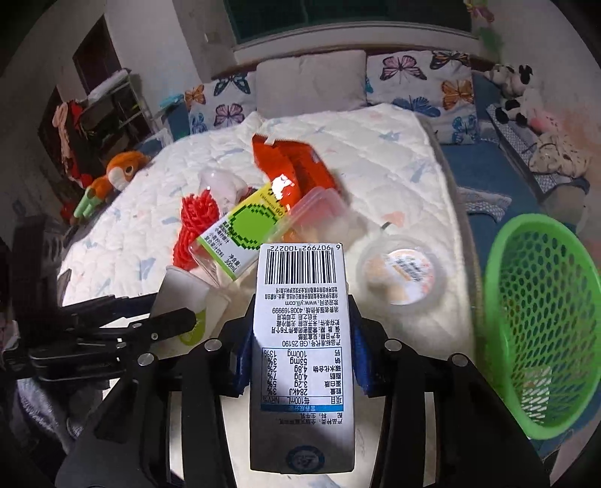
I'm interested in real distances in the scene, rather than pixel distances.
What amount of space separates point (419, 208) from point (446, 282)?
0.102m

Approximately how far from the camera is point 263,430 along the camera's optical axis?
66mm

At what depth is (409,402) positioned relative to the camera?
0.162 ft

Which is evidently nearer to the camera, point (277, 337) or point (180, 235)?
point (277, 337)

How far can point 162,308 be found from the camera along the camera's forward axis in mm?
160

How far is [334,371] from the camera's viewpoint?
8.1cm

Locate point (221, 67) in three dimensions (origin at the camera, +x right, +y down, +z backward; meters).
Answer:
(-0.662, -1.427, -1.409)

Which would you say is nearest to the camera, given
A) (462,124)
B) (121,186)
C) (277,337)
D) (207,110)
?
(277,337)

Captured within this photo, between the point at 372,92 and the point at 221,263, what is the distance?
106.9cm

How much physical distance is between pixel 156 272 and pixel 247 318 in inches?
10.00

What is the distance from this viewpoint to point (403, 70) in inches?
29.95

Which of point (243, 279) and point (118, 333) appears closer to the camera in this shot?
point (118, 333)

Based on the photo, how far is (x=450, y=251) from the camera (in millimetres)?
202

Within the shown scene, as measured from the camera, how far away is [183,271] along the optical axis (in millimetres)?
172

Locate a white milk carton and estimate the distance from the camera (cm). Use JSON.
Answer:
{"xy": [302, 338], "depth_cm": 8.9}

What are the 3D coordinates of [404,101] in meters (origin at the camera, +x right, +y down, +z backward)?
(0.465, -0.641, -0.835)

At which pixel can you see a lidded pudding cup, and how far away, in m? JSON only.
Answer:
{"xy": [404, 274], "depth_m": 0.167}

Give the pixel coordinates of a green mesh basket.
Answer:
[541,323]

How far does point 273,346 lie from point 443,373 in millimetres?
68

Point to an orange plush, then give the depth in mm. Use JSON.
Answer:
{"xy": [120, 173], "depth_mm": 511}

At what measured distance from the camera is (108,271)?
307 millimetres
